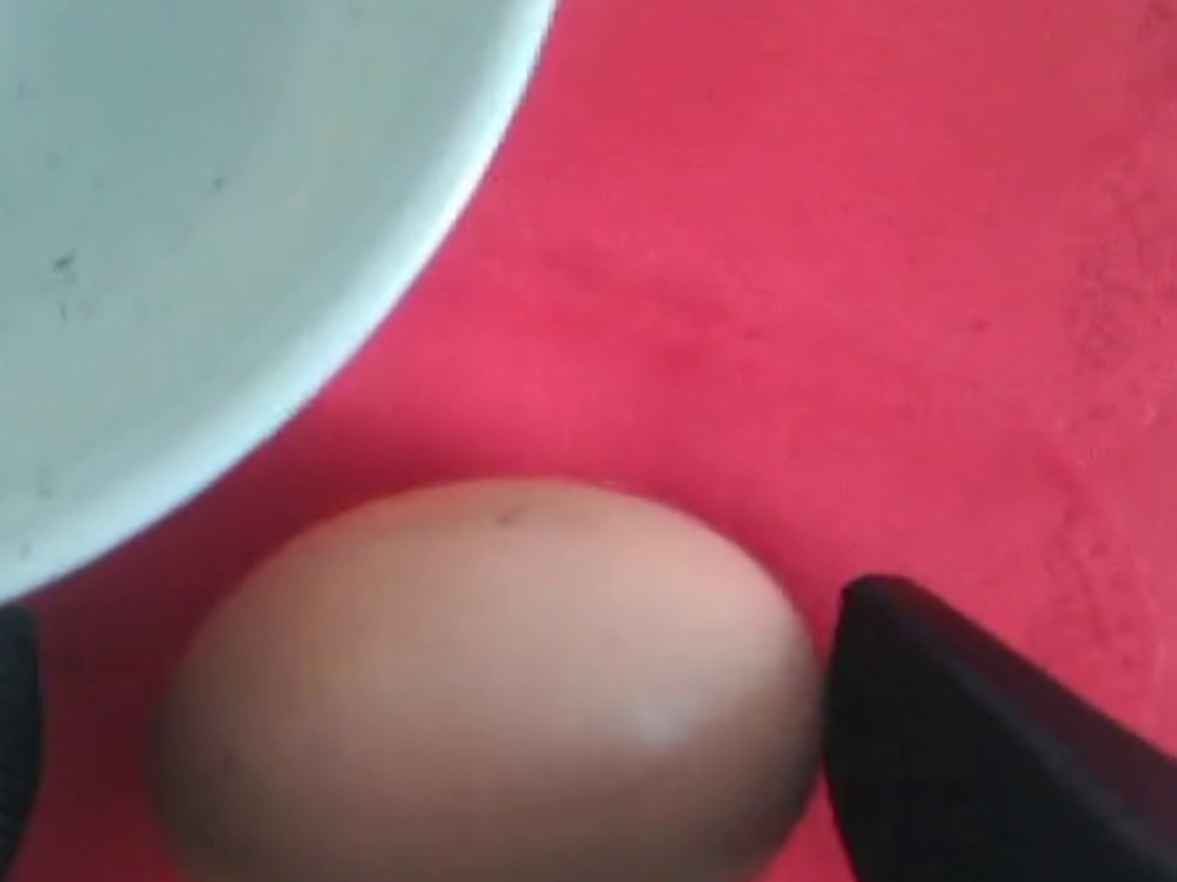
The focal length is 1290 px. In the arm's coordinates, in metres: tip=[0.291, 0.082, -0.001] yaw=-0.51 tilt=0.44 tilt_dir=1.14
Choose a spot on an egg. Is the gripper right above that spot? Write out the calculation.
Egg: at (488, 738)
Where the gripper would land: (446, 671)
Gap right in the image ≈ 0.003 m
Gap up in the image ≈ -0.001 m
Image right, in the arm's axes = (cos(yaw), sin(yaw)) = (cos(-0.51), sin(-0.51)) = (0.873, -0.488)
Image up, in the arm's axes = (-sin(yaw), cos(yaw)) = (0.488, 0.873)
Move = gap right × image right + gap up × image up = 0.003 × (0.873, -0.488) + (-0.001) × (0.488, 0.873) = (0.002, -0.002) m
New position = tip + move = (0.291, 0.082) + (0.002, -0.002) = (0.293, 0.080) m
Distance to move = √(0.002² + (-0.002)²) = 0.003 m
Lined up (within 0.02 m)? 0.003 < 0.02, so yes
